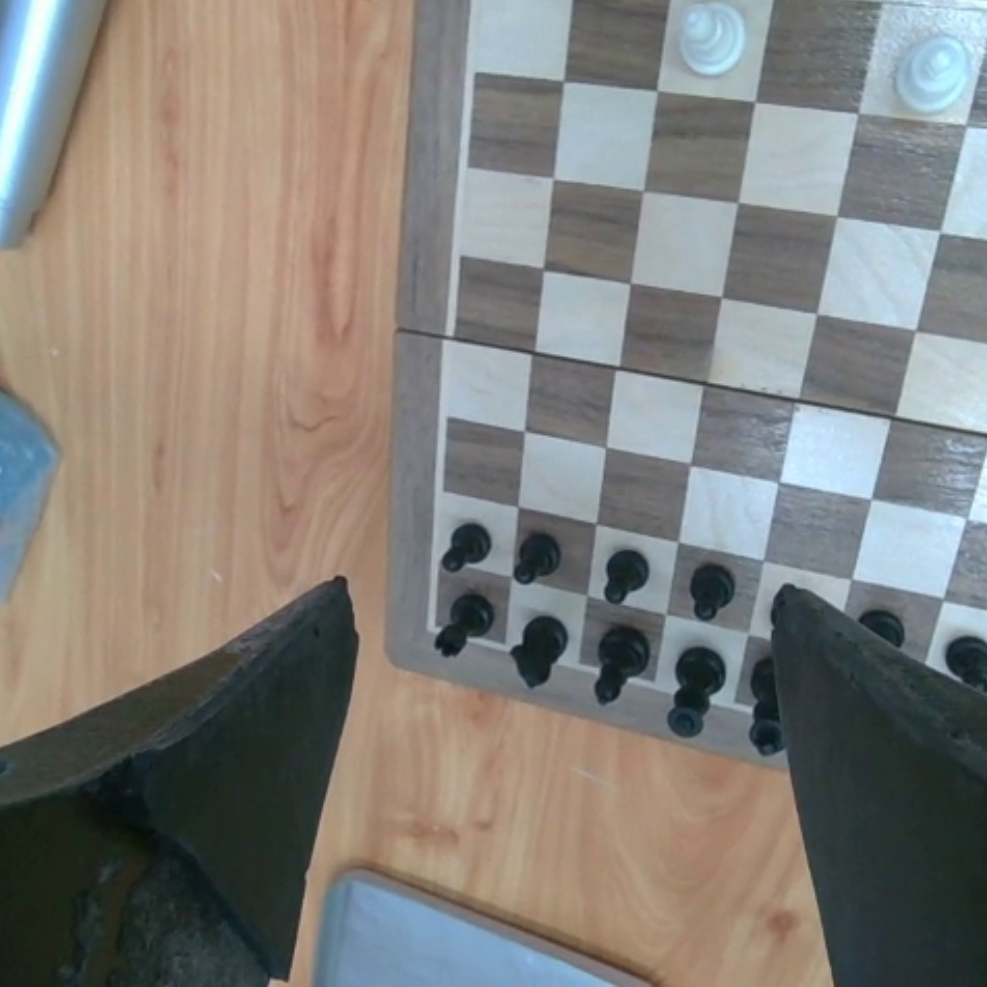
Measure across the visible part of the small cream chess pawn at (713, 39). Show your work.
True size ≈ 2.0 cm
Edges: (679, 39), (745, 39)
Size in the image = 745 − 679 = 66 px
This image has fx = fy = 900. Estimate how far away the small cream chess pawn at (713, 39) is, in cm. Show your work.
Distance from the camera = focal length × true size / size in the image = 900 × 2.0 / 66 = 27.3 cm
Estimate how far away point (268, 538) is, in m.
0.408
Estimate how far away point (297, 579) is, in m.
0.411
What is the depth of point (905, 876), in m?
0.092
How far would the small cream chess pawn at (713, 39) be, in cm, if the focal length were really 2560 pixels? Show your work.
Distance from the camera = focal length × true size / size in the image = 2560 × 2.0 / 66 = 77.6 cm
